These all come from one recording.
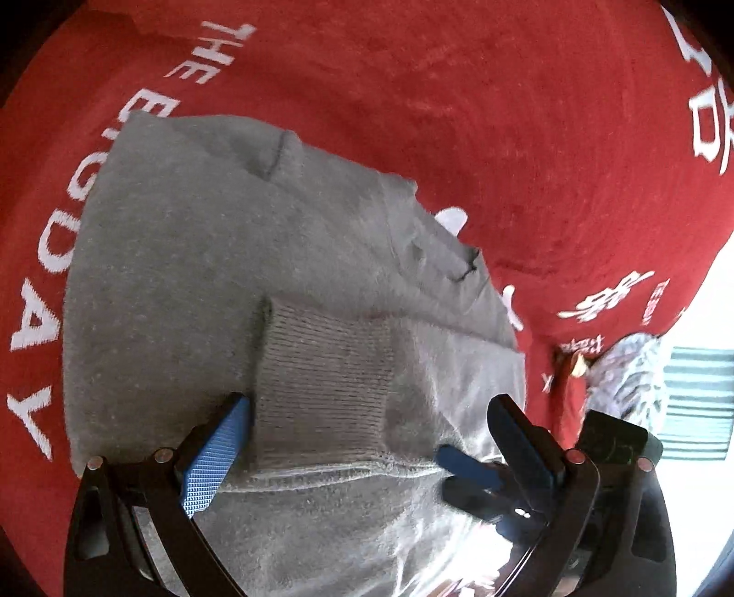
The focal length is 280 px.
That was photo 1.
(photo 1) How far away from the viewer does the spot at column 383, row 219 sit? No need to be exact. 19cm
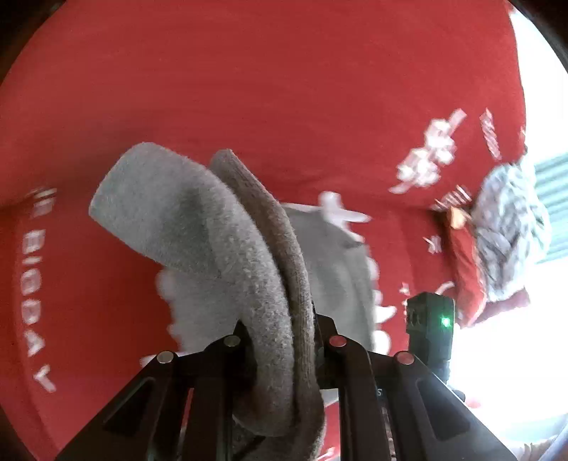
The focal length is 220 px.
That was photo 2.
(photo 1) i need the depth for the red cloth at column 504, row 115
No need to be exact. 13cm
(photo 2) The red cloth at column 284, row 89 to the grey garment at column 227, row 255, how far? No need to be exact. 15cm
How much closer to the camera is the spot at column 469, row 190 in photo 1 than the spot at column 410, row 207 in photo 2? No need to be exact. 29cm
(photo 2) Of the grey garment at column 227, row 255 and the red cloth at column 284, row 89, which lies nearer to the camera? the grey garment
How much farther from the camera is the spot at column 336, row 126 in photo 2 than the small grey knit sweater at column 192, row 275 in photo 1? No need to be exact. 10cm
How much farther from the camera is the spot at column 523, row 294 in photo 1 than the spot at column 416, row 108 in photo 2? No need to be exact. 19cm
